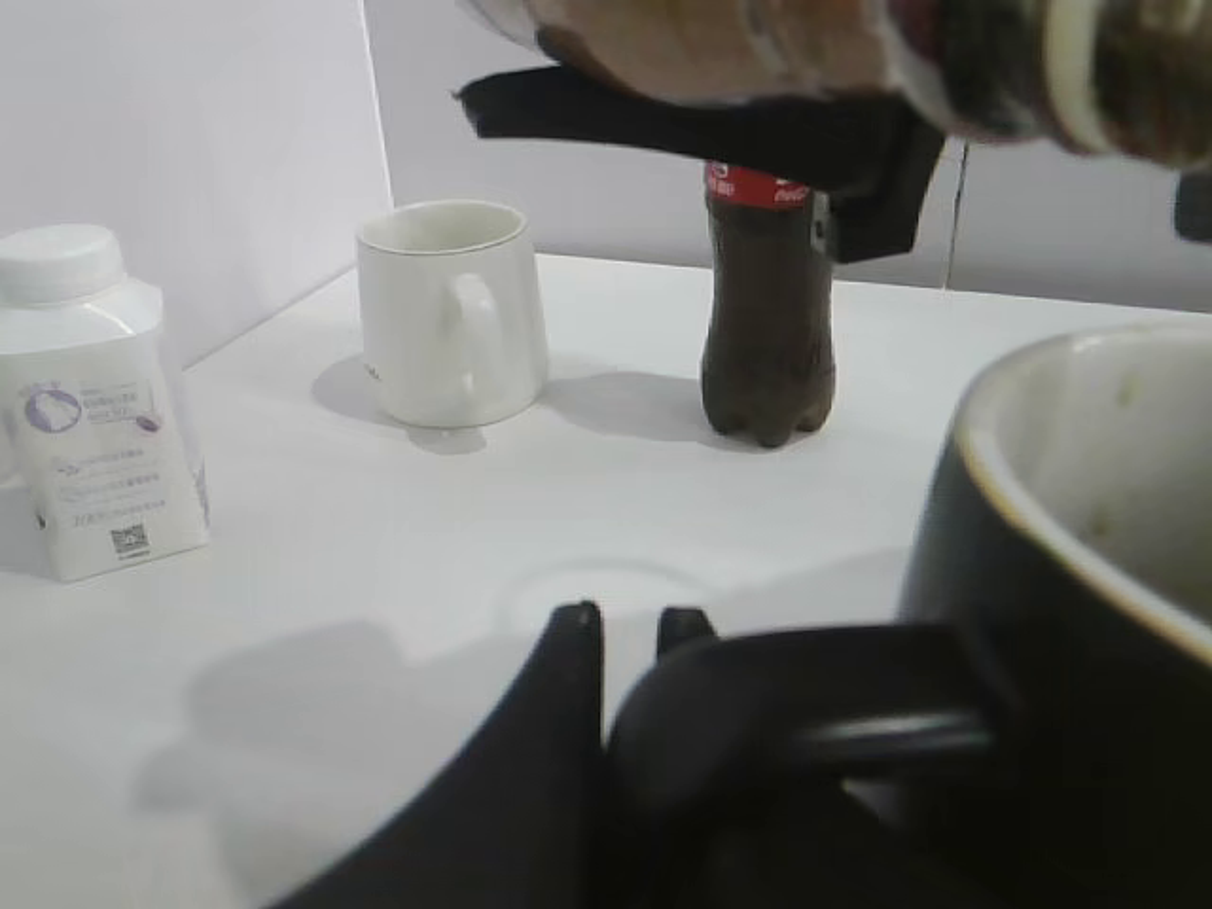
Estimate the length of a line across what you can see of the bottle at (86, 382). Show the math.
Actual size ≈ 12.5 cm
Opposite edges: (50, 228), (130, 563)
Size in the image = sqrt((130 - 50)^2 + (563 - 228)^2) = 344 px
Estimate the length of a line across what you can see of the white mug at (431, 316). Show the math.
Actual size ≈ 8.4 cm
Opposite edges: (363, 325), (540, 304)
Size in the image = sqrt((540 - 363)^2 + (325 - 304)^2) = 178 px
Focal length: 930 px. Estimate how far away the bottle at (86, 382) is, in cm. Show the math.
Distance from the camera = focal length * actual size / size in the image = 930 * 12.5 / 344 = 33.8 cm
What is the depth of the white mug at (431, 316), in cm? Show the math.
Distance from the camera = focal length * actual size / size in the image = 930 * 8.4 / 178 = 43.9 cm
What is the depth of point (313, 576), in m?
0.352
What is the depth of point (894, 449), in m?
0.421
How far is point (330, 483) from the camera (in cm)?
40.8
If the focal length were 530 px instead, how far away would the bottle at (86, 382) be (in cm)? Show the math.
Distance from the camera = focal length * actual size / size in the image = 530 * 12.5 / 344 = 19.3 cm
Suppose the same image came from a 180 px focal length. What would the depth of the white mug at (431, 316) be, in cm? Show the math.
Distance from the camera = focal length * actual size / size in the image = 180 * 8.4 / 178 = 8.5 cm
